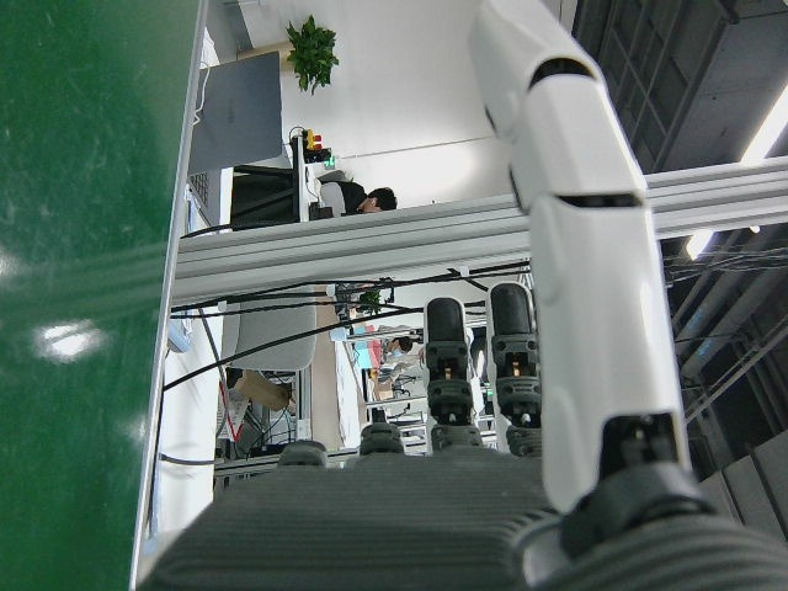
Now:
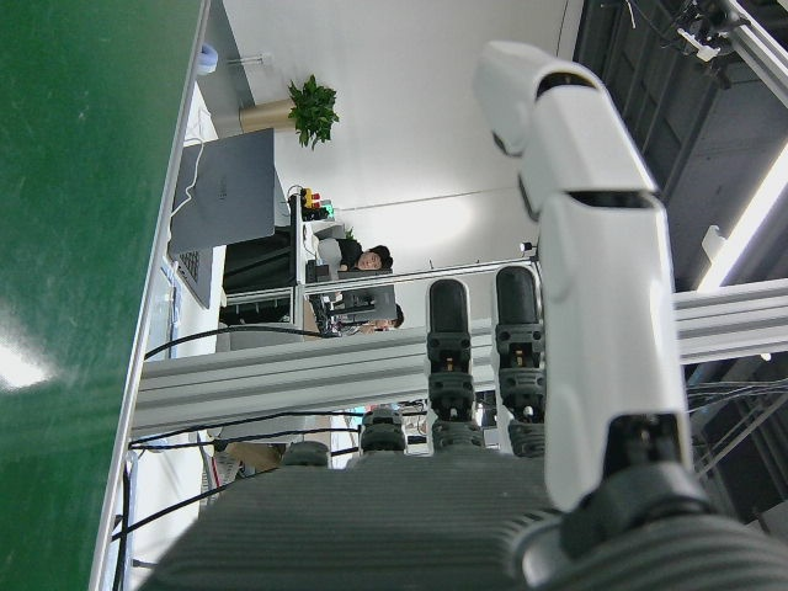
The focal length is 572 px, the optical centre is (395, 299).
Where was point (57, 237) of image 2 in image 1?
[114, 75]
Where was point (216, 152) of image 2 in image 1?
[222, 76]
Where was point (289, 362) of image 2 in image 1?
[310, 239]
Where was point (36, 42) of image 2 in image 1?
out of view
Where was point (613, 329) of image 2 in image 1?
moved
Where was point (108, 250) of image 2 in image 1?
[152, 104]
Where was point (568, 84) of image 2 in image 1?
moved
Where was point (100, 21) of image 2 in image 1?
out of view
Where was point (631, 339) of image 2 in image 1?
moved
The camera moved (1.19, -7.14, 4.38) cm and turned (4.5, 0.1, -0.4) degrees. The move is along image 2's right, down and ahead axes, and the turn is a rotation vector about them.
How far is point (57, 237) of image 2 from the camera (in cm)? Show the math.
In image 1: (114, 75)
Lens distortion: small
Without the rotation = (114, 75) rotated by (-4.5, -0.1, 0.4) degrees = (122, 123)
Parallax in y = 123 - 237 = -114 px
Pixels from centre = 123 - 299 = -176 px
Depth = (focal length * move down - pixels from centre * move ahead) / parallax = (572 * (-7.14) - (-176) * 4.38) / (-114) = (-4084.08 - (-770.88)) / (-114) = -3313.2 / (-114) = 29.1 cm
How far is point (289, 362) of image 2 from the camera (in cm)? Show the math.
In image 1: (310, 239)
Lens distortion: small
Without the rotation = (310, 239) rotated by (-4.5, -0.1, 0.4) degrees = (310, 284)
Parallax in y = 284 - 362 = -78 px
Pixels from centre = 284 - 299 = -15 px
Depth = (focal length * move down - pixels from centre * move ahead) / parallax = (572 * (-7.14) - (-15) * 4.38) / (-78) = (-4084.08 - (-65.7)) / (-78) = -4018.38 / (-78) = 51.5 cm
